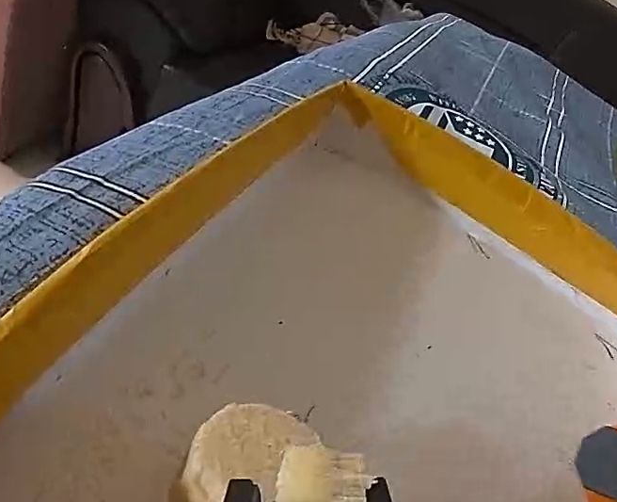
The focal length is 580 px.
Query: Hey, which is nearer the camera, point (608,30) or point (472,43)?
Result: Point (472,43).
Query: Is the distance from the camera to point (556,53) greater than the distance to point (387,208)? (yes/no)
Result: Yes.
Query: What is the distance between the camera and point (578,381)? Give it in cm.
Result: About 25.7 centimetres.
